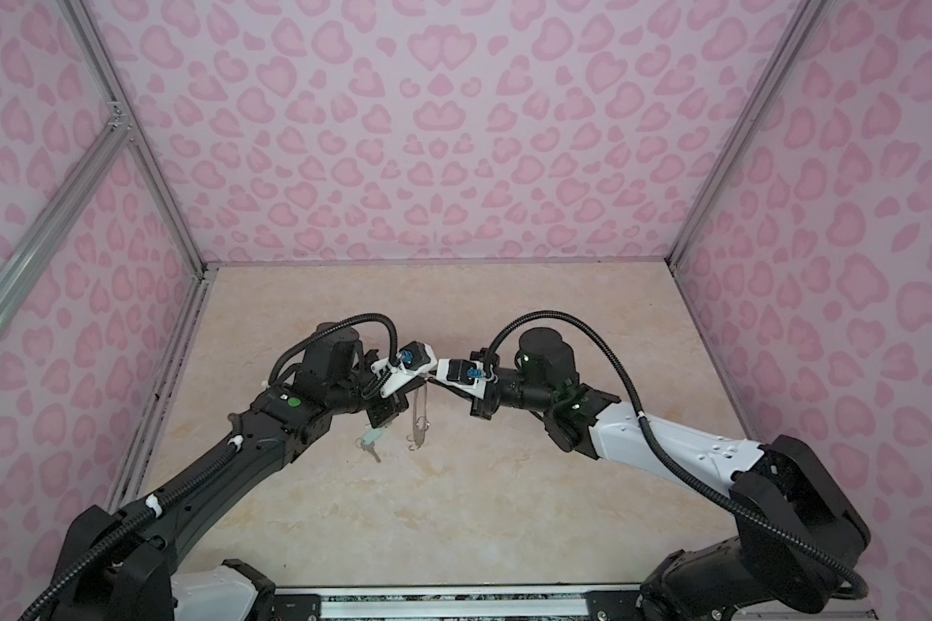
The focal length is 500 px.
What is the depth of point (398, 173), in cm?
108.3
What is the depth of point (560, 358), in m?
0.638
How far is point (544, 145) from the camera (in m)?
1.033
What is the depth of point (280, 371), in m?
0.641
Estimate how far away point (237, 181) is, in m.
1.088
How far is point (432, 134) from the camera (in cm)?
101.3
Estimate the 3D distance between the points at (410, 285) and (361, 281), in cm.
11.7
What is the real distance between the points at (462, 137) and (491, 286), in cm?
35.4
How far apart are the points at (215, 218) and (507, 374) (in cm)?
80.0
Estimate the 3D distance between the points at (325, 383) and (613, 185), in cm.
82.2
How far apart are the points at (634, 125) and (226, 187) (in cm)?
86.6
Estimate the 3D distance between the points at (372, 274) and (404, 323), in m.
0.171
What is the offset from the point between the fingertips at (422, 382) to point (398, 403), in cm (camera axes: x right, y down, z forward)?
-3.6, 1.5, -9.4
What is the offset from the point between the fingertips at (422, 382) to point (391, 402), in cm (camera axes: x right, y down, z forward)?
-4.6, 1.3, -9.8
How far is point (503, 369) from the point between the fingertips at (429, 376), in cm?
12.4
